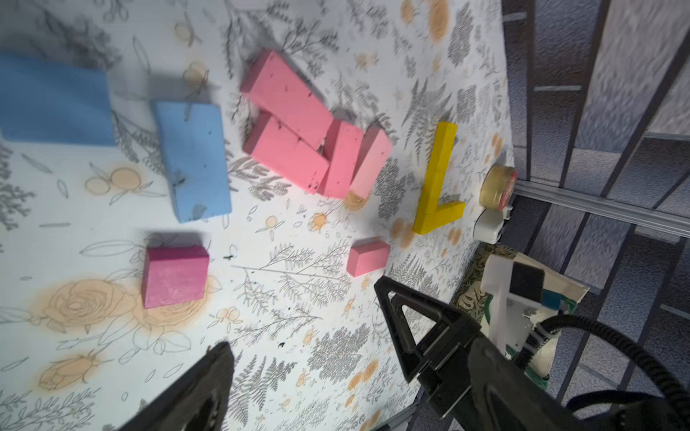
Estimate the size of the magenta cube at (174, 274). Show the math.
Actual size ≈ 3.2 cm
Edges: (174, 247), (176, 304)
Size in the image = sqrt((176 - 174)^2 + (304 - 247)^2) = 57 px
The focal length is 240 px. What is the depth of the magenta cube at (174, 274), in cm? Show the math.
Distance from the camera = focal length * actual size / size in the image = 240 * 3.2 / 57 = 13.5 cm
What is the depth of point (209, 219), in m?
0.159
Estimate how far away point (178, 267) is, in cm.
14.1
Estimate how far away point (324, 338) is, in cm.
29.6
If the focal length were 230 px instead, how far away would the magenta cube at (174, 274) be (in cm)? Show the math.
Distance from the camera = focal length * actual size / size in the image = 230 * 3.2 / 57 = 12.9 cm
